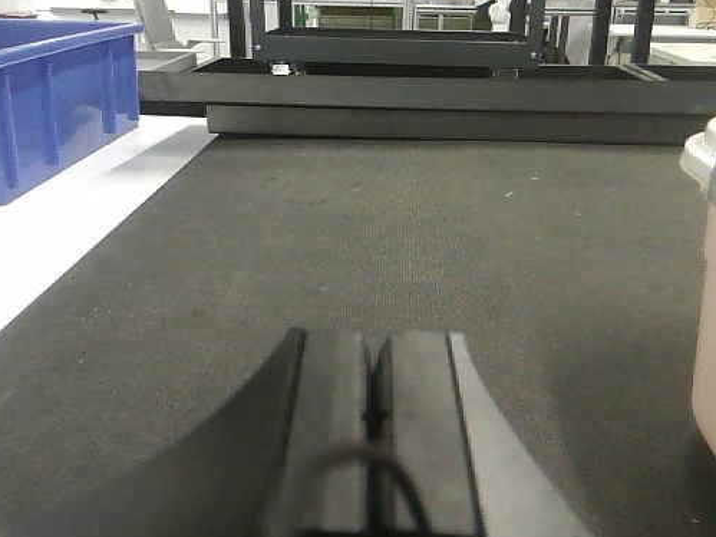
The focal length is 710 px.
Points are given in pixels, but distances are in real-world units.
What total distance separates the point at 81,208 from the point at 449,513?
0.730 m

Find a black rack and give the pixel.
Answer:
(403,45)

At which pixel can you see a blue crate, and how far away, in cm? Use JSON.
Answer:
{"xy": [16, 104], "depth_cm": 75.6}

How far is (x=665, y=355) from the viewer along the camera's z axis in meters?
0.437

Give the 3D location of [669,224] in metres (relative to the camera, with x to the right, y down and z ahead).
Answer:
(0.290, -0.041, 0.659)

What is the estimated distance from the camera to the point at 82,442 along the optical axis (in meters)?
0.355

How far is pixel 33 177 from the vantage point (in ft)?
2.593

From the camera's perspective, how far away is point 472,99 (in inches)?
36.57

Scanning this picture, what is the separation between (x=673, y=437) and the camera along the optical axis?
36.2 cm

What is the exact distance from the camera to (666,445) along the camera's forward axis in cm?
35.6

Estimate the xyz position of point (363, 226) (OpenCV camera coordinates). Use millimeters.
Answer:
(5, -39, 651)

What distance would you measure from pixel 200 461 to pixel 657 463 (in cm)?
32.0

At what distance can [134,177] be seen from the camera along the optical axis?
816mm

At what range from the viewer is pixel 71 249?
0.620 m

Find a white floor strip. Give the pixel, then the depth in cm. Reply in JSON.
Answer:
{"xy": [2, 262], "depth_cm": 59.4}

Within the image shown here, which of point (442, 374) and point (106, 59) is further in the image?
point (106, 59)

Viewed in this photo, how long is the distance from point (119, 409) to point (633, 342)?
0.310 metres

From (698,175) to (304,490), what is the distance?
32.0 centimetres

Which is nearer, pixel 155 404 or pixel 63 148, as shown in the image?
pixel 155 404

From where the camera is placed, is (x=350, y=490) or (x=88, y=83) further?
(x=88, y=83)
